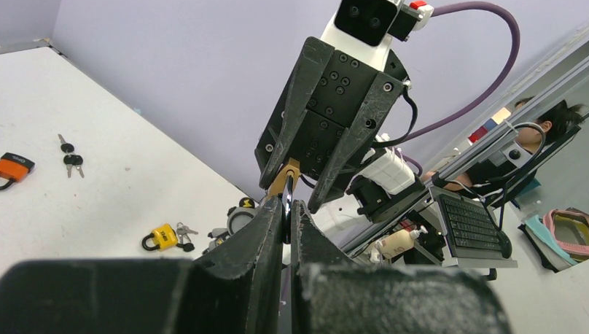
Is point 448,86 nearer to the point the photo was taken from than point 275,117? no
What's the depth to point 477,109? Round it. roughly 79 centimeters
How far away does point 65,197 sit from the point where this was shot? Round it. roughly 60 centimeters
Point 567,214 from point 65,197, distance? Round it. roughly 303 centimeters
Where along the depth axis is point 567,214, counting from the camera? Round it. roughly 231 centimeters
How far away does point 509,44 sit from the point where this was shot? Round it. roughly 71 centimeters
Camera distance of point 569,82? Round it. roughly 62 centimeters
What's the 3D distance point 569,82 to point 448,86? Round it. roughly 23 centimeters
